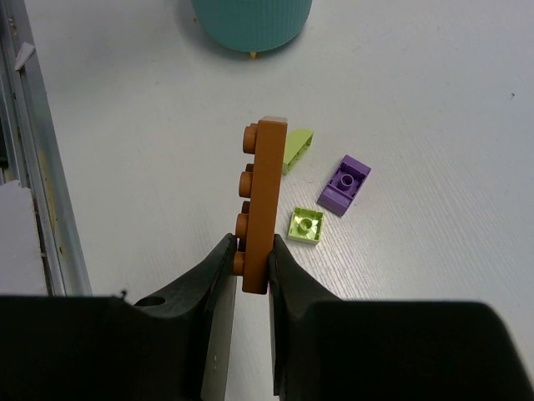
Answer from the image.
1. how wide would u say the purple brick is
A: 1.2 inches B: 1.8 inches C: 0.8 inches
A
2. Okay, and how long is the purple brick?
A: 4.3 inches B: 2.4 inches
B
